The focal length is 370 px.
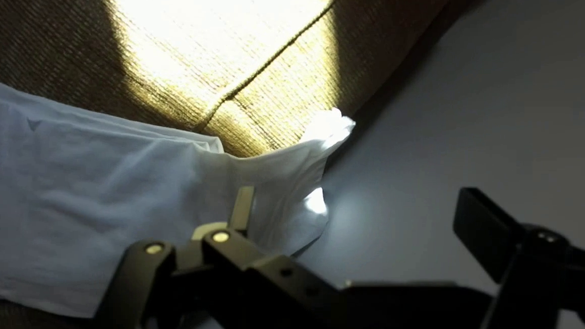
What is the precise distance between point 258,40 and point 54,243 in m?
0.228

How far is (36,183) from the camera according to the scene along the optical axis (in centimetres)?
27.7

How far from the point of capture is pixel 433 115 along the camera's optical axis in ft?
1.286

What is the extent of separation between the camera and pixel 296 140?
1.139ft

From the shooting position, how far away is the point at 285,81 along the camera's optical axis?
301mm

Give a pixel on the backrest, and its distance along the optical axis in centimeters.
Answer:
(61,56), 26.8 centimeters

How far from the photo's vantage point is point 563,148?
0.942 feet

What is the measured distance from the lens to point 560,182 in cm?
27.7

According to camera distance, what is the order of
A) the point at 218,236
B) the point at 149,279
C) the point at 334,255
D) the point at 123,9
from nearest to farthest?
the point at 149,279, the point at 218,236, the point at 123,9, the point at 334,255

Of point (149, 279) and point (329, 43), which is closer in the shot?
point (149, 279)

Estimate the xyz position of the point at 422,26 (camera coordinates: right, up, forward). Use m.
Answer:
(0.120, 0.128, 0.345)

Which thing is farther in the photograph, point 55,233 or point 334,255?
point 334,255

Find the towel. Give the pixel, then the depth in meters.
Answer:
(111, 192), 0.287 meters

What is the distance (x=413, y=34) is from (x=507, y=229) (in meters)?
0.261

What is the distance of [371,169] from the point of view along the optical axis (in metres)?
0.418

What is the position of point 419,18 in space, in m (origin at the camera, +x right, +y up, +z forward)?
(0.113, 0.131, 0.333)

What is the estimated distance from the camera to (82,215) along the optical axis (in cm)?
28.8

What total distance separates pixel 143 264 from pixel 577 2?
428mm

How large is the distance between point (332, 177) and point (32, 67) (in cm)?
31.5
